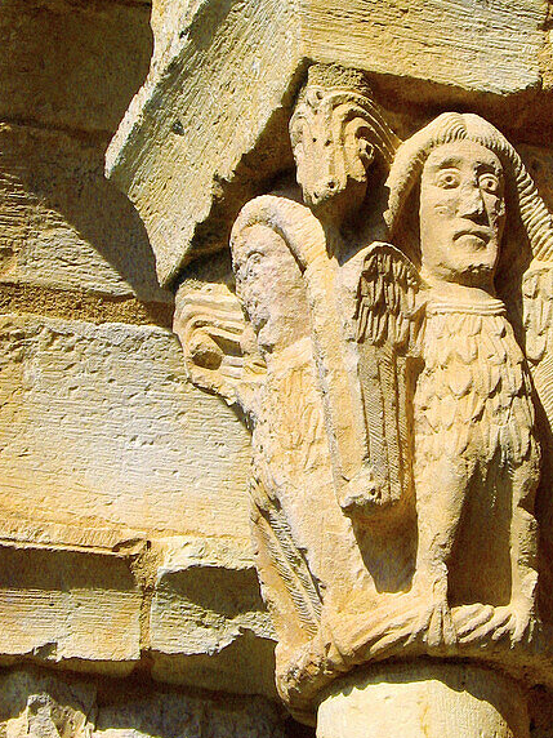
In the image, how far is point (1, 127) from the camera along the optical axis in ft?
11.9

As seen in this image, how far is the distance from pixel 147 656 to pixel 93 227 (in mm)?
863

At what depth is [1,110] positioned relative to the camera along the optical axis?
3.62 m

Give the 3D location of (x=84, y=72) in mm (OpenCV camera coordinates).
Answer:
(-375, -579, 3676)

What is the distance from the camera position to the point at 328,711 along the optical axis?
2440 mm

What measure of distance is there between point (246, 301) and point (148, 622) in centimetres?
118

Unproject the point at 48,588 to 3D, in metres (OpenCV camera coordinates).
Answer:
(-0.42, 0.41, 3.48)

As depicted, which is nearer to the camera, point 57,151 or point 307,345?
point 307,345

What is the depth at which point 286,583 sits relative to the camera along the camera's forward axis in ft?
8.24

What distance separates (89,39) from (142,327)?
22.9 inches

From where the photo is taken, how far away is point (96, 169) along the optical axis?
3744mm

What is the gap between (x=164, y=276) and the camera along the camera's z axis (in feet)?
9.21

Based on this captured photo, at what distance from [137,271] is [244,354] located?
1.14 m

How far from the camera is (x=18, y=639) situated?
11.3 ft

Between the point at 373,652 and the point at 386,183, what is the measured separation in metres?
0.60

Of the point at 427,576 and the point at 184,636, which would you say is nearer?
the point at 427,576

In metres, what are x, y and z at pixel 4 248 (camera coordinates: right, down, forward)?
(-0.53, -0.24, 3.69)

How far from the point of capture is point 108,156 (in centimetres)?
284

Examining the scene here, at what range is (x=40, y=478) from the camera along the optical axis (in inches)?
142

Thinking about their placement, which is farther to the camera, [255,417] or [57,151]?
[57,151]

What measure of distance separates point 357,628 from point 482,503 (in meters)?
0.22
